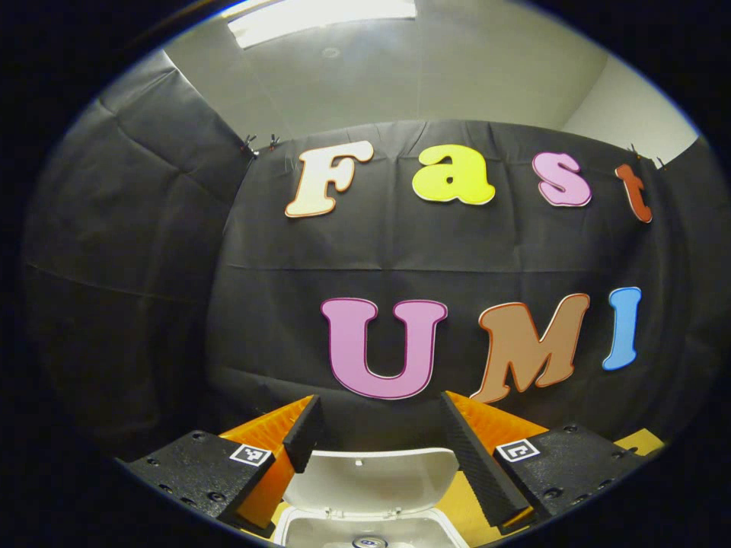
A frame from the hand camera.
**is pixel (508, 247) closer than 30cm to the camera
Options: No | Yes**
No

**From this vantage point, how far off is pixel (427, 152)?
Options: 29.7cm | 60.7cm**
60.7cm

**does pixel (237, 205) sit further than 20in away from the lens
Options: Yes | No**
Yes

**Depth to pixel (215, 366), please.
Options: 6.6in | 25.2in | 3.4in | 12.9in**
25.2in

